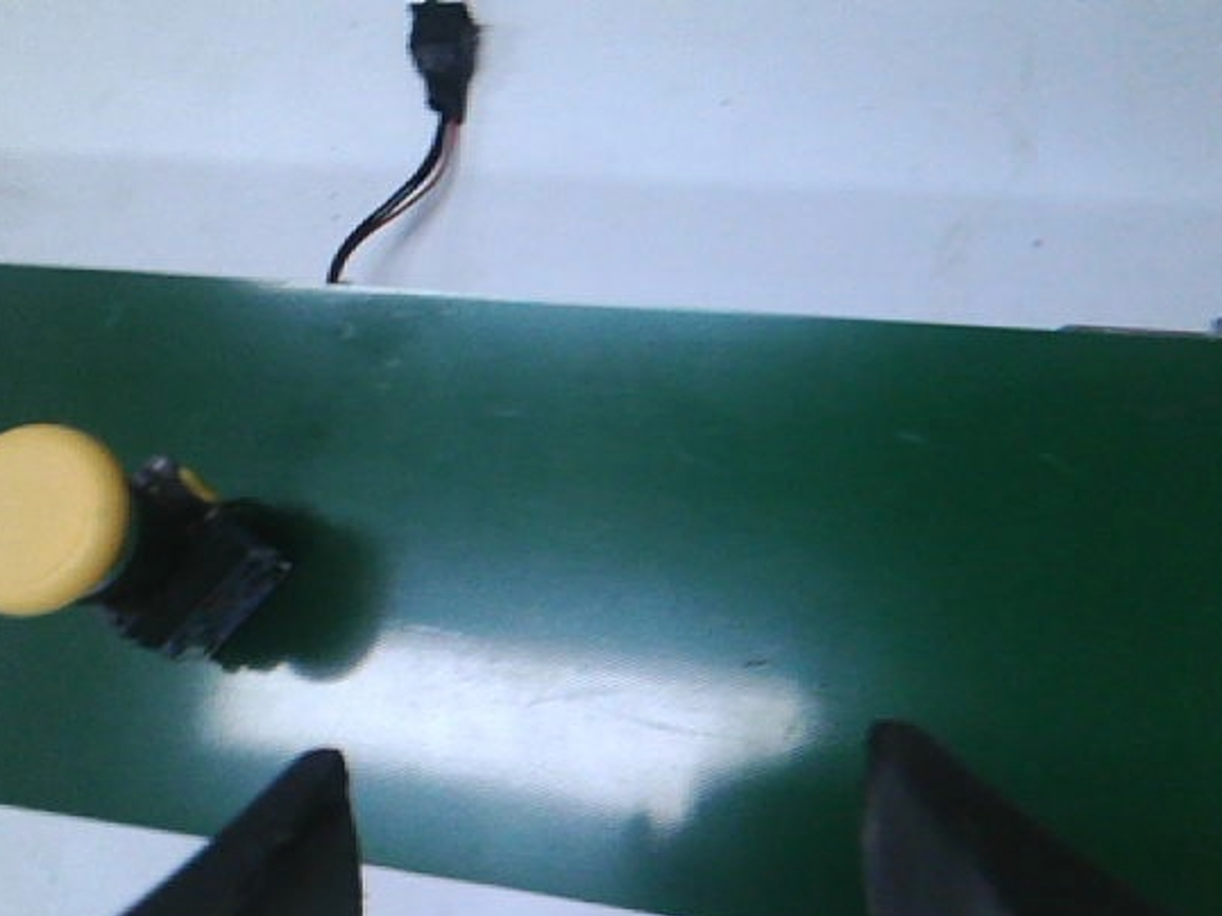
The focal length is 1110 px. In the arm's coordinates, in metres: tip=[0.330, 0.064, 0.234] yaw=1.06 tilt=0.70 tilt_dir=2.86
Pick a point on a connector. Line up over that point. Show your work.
Connector: pixel (443, 55)
Spot straight below the gripper: (732, 854)
Offset right in the picture ~ -0.082 m
Offset up in the picture ~ 0.258 m
Picture right, in the arm's axes = (cos(yaw), sin(yaw)) = (cos(1.06), sin(1.06)) = (0.489, 0.872)
Picture up, in the arm's axes = (-sin(yaw), cos(yaw)) = (-0.872, 0.489)
Move = offset right * picture right + offset up * picture up = -0.082 * (0.489, 0.872) + 0.258 * (-0.872, 0.489) = (-0.265, 0.055) m
New position = tip + move = (0.330, 0.064) + (-0.265, 0.055) = (0.065, 0.119) m
Length of the move = sqrt((-0.265)**2 + 0.055**2) = 0.271 m
Lined up already (within 0.02 m)? 0.271 >= 0.02, so no
